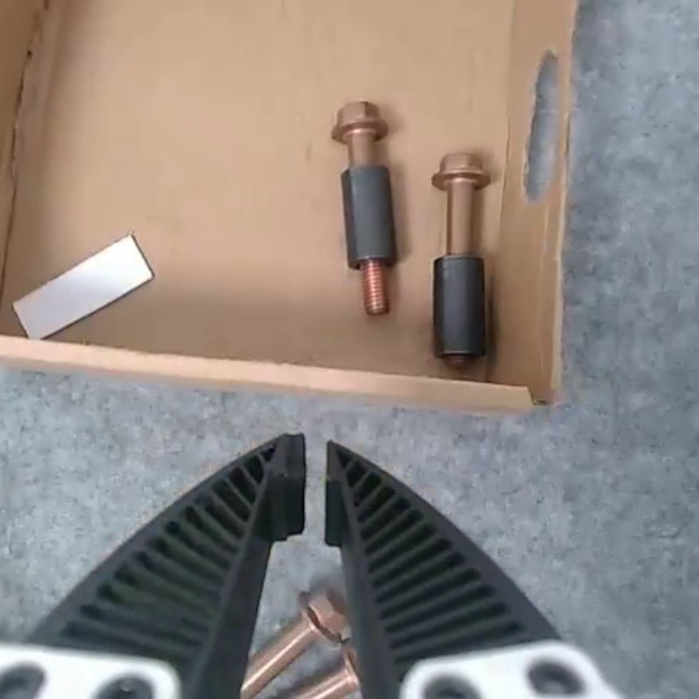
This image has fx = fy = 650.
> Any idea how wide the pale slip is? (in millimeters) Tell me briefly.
Around 18 mm, I'd say.
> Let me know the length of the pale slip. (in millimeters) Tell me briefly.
About 51 mm, I think.
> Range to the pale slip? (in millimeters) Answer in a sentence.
It's roughly 241 mm from the lens.
